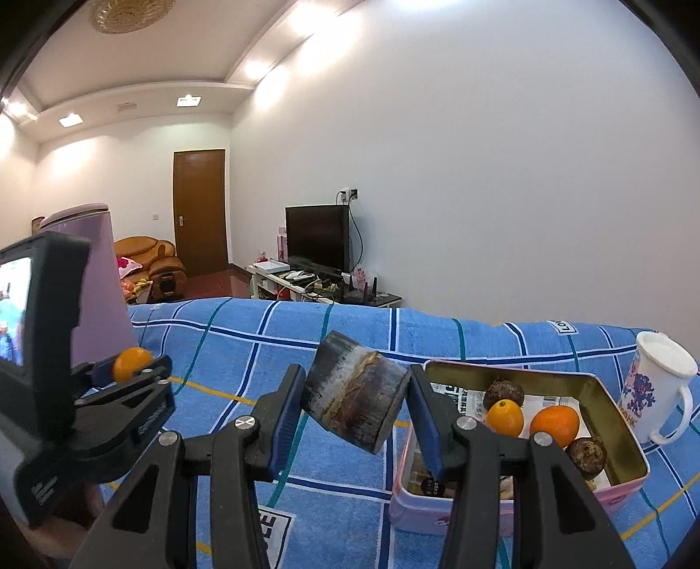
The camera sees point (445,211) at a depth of 1.3 m.
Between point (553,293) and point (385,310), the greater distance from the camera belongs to point (553,293).
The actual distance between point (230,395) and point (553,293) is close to 1.2 m.
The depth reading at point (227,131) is 3.5 m.
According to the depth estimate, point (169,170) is 3.1 m from the camera.
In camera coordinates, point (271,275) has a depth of 2.1 m.
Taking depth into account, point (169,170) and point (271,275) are 3.0 m apart.
